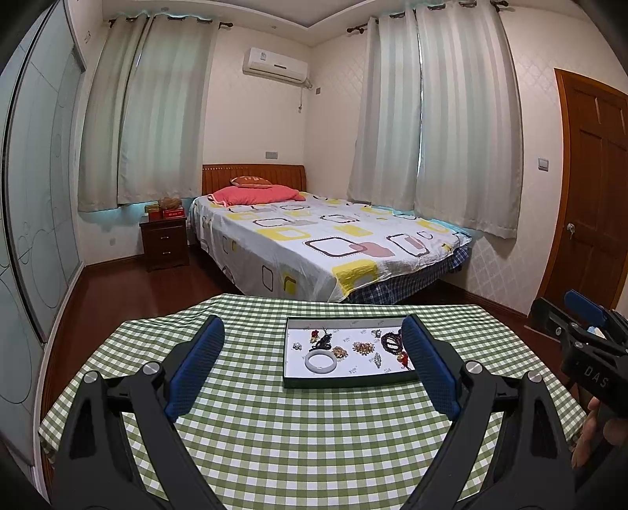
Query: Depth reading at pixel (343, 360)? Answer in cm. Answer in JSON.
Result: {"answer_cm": 51}
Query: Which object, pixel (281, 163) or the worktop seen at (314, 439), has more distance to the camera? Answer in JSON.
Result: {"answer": "pixel (281, 163)"}
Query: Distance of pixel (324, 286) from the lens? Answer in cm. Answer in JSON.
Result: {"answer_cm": 82}
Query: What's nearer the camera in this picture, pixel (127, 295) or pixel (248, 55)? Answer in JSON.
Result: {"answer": "pixel (127, 295)"}
